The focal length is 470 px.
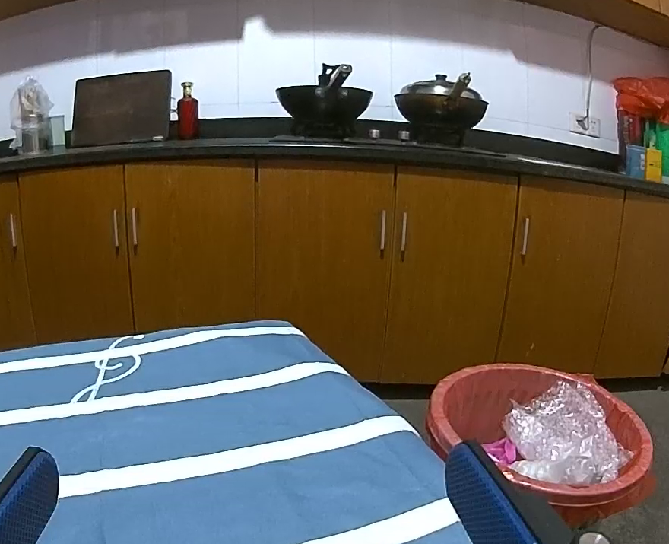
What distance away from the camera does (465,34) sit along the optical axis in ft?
5.592

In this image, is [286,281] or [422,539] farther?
[286,281]

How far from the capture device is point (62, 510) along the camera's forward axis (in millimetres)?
287

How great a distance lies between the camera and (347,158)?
1255mm

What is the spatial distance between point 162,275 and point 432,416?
103.3 cm

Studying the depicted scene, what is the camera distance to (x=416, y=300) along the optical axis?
137.1 centimetres

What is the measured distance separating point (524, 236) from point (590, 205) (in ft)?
0.867

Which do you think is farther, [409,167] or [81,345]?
[409,167]

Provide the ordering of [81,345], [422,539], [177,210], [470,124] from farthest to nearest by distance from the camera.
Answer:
[470,124]
[177,210]
[81,345]
[422,539]

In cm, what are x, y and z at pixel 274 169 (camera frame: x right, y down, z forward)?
(-15.8, -28.0, 125.0)

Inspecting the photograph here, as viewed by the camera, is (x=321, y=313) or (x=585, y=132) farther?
(x=585, y=132)

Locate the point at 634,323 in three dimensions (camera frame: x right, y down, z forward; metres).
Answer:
(1.094, 0.154, 1.434)

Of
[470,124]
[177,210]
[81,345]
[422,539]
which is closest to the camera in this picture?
[422,539]

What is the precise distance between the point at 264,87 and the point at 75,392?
4.966ft

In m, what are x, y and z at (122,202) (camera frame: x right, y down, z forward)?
(-0.599, -0.209, 1.241)

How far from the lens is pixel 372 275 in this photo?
4.407ft

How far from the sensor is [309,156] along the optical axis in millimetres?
1248

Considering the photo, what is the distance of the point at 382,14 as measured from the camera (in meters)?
1.670

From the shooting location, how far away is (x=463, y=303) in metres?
1.382

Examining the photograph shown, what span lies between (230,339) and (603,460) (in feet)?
1.655

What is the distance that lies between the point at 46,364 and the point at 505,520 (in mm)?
603

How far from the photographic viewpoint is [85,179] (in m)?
1.214

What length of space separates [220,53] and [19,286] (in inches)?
45.34
